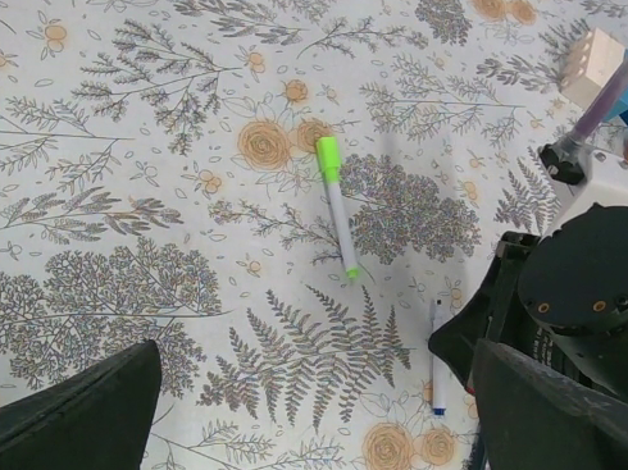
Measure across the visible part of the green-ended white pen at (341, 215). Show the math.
True span ≈ 10.7 cm
Opposite edges: (324, 138), (355, 278)
Span in the image = √((355 - 324)² + (278 - 138)²) = 143 px
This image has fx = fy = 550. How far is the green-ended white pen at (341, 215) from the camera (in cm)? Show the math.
Depth = focal length × true span / span in the image = 550 × 10.7 / 143 = 41.2 cm
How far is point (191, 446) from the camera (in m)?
0.342
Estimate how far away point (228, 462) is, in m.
0.348
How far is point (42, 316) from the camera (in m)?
0.328
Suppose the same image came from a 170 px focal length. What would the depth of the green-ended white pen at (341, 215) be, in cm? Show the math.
Depth = focal length × true span / span in the image = 170 × 10.7 / 143 = 12.7 cm
